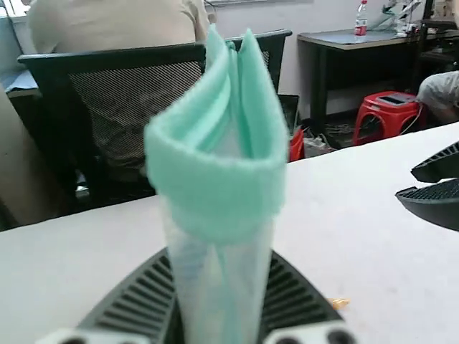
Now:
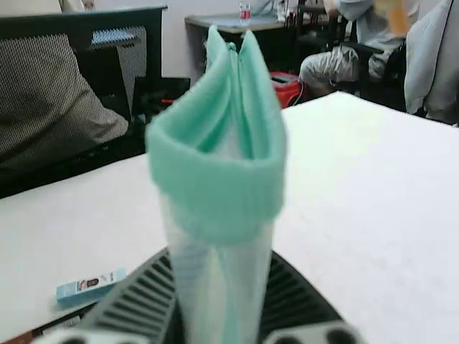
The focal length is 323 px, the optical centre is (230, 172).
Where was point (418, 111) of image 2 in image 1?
out of view
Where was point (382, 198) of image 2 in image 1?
out of view
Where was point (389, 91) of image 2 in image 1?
out of view
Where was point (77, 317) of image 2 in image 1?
hidden
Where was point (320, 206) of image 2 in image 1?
[438, 245]
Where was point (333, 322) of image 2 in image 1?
on the gripper
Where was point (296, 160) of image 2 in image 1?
hidden
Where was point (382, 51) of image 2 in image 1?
out of view
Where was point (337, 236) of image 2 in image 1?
[455, 280]
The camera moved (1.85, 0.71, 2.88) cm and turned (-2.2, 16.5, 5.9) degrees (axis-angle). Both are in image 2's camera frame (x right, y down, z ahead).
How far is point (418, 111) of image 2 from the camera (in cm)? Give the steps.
In image 1: out of view, so can't triangulate
Depth ≈ 140.6 cm
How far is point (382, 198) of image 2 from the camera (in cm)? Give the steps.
In image 1: out of view, so can't triangulate
Depth ≈ 42.4 cm
